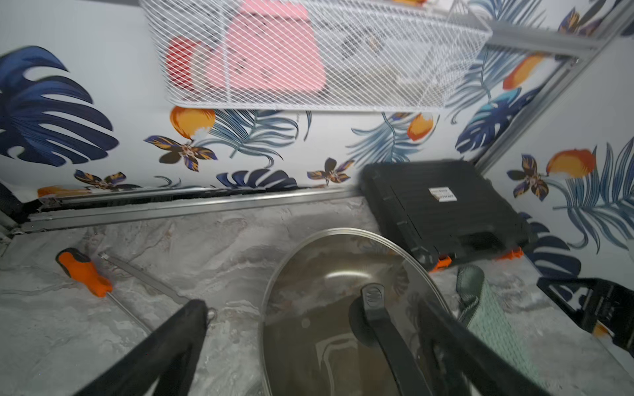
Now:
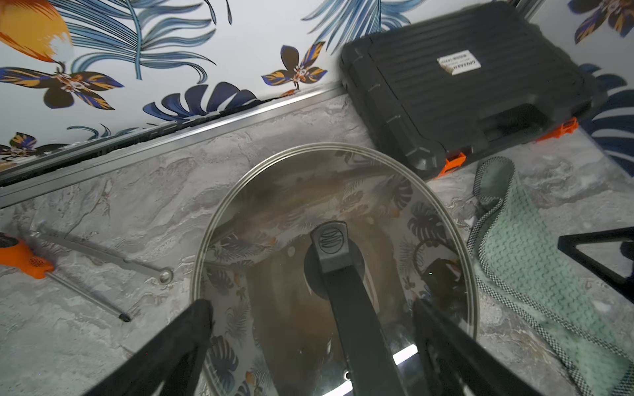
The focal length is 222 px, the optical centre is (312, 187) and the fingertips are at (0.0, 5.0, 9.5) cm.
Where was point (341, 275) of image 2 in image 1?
[381, 322]
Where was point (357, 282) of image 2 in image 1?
[393, 329]
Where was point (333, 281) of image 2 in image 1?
[378, 326]
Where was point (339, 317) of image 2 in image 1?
[386, 351]
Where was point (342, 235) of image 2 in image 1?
[381, 295]
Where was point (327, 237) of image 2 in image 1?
[371, 294]
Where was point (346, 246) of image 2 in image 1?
[382, 303]
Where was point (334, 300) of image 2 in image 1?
[381, 340]
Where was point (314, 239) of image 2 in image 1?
[363, 293]
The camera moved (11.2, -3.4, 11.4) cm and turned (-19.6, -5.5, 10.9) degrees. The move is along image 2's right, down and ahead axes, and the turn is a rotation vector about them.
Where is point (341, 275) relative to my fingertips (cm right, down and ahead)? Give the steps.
Match in image 1: (381, 322)
Lens distortion: small
Corrected for the turn = (381, 322) rotated by (19.6, 5.5, -10.9) degrees = (411, 221)
Parallax in x = 411 − 341 = 70 px
Pixels from centre = 411 − 312 = 99 px
Depth = (focal length × move right − pixels from centre × move ahead) ÷ parallax = (222 × 11.2 − 99 × 11.4) ÷ 70 = (2486.4 − 1128.6) ÷ 70 = 1357.8 ÷ 70 = 19.4 cm
Right of the camera ≈ 2.6 cm
Down from the camera ≈ 7.2 cm
From the fingertips = (right, down, depth) − fingertips = (2.6, 7.2, 19.4) − (0.0, 5.0, 9.5) = (2.6, 2.2, 9.9) cm
If I closed now, would that point be between the fingertips? no
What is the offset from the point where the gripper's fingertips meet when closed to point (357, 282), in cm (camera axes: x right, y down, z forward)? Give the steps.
Match in image 1: (393, 329)
Lens distortion: small
Corrected for the turn = (393, 329) rotated by (19.6, 5.5, -10.9) degrees = (422, 225)
Parallax in x = 422 − 357 = 65 px
Pixels from centre = 422 − 312 = 110 px
Depth = (focal length × move right − pixels from centre × move ahead) ÷ parallax = (222 × 11.2 − 110 × 11.4) ÷ 65 = (2486.4 − 1254) ÷ 65 = 1232.4 ÷ 65 = 19.0 cm
Right of the camera ≈ 3.9 cm
Down from the camera ≈ 7.7 cm
From the fingertips = (right, down, depth) − fingertips = (3.9, 7.7, 19.0) − (0.0, 5.0, 9.5) = (3.9, 2.7, 9.5) cm
If I closed now, would that point be between the fingertips? no
